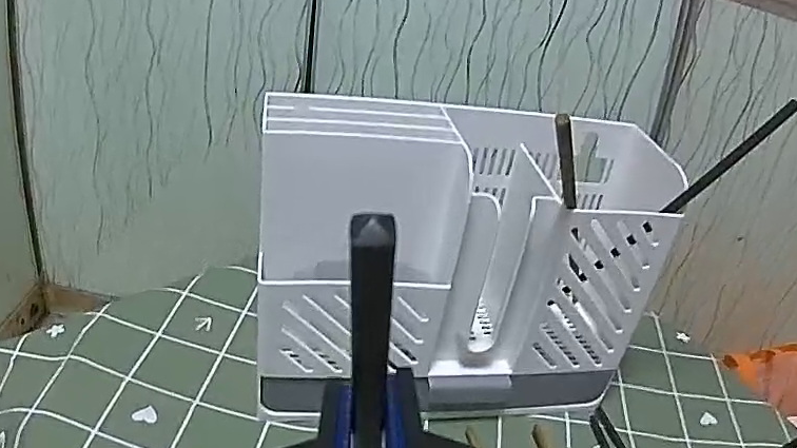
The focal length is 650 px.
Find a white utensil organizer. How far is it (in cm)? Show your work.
Position in the image: (521, 298)
Opposite edges: (465, 412), (476, 107)
Apparent size = sqrt((476 - 465)**2 + (412 - 107)**2) = 305 px
Real size ~ 18.7 cm
Depth = focal length * real size / apparent size = 650 * 18.7 / 305 = 39.9 cm
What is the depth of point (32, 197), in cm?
95.8
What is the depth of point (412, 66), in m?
0.772
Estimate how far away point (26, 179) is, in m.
0.943
